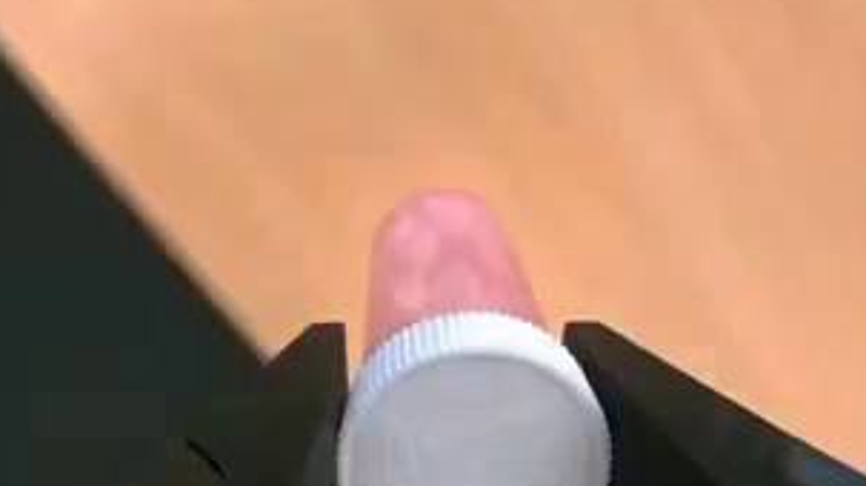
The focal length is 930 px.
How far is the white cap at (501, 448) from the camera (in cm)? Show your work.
Real span ≈ 2.4 cm
Endpoints: (341, 448), (610, 448)
Apparent span = 610 - 341 = 269 px
Depth = focal length * real span / apparent span = 930 * 2.4 / 269 = 8.3 cm
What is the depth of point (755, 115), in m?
0.179
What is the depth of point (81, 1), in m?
0.169
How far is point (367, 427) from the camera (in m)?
0.082
